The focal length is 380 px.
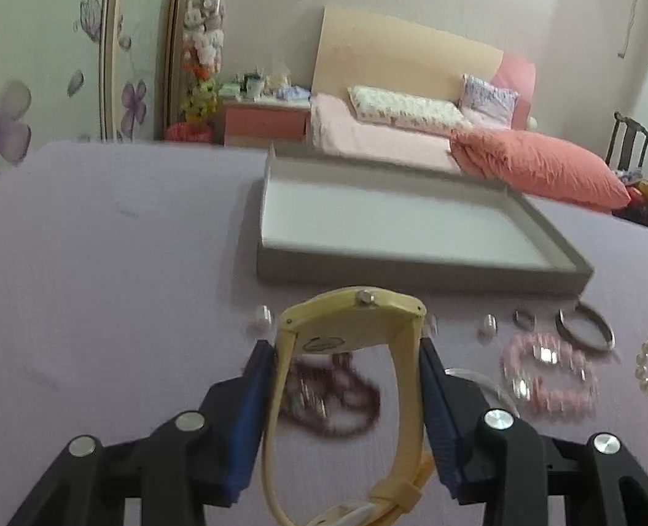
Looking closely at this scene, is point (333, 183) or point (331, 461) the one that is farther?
point (333, 183)

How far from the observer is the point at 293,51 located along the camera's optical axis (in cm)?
199.7

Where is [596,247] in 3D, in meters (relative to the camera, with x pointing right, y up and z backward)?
(0.394, 0.021, -0.445)

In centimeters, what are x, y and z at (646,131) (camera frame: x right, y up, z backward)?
(234.4, 96.8, -187.1)

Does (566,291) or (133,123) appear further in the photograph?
(133,123)

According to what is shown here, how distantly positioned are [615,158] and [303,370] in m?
3.00

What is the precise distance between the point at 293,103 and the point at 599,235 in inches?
67.94

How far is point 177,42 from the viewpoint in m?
1.78

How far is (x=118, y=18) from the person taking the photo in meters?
1.10

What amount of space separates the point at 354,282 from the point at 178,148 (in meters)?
0.34

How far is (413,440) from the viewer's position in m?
0.10

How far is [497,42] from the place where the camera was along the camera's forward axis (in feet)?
6.52

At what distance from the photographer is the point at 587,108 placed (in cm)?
224.9

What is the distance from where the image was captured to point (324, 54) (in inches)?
77.39

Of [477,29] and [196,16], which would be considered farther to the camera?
[477,29]

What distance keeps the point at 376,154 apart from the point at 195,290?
1295 millimetres

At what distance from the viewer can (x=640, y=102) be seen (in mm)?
2079

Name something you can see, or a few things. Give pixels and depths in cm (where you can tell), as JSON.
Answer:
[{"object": "metal bangle", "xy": [586, 330]}, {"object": "yellow watch", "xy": [353, 324], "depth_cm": 11.4}, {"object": "dark purple bead bracelet", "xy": [341, 398]}, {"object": "pink bead bracelet", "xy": [550, 379]}, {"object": "grey tray", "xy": [408, 275], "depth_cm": 28.9}]
